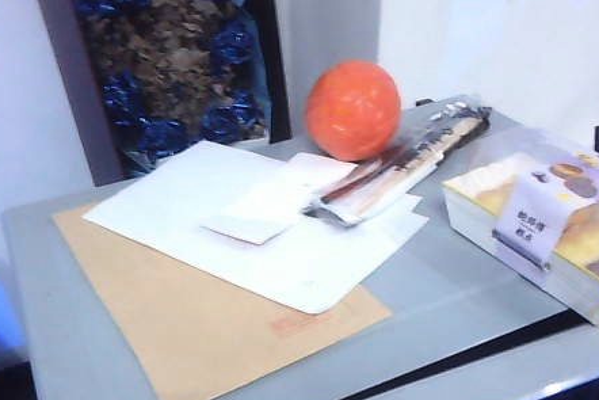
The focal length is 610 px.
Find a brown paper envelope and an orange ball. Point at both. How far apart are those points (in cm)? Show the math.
Brown paper envelope: at (205, 335), depth: about 35.8 cm
Orange ball: at (353, 103), depth: about 46.8 cm
Difference in the image plane: about 19.5 cm
Depth difference = 46.8 - 35.8 = 11.0 cm
Total distance = sqrt(difference in the image plane^2 + depth difference^2) = sqrt(19.5^2 + 11.0^2) = 22.4 cm
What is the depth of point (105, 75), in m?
0.620
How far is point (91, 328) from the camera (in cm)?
36.9
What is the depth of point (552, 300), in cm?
37.1
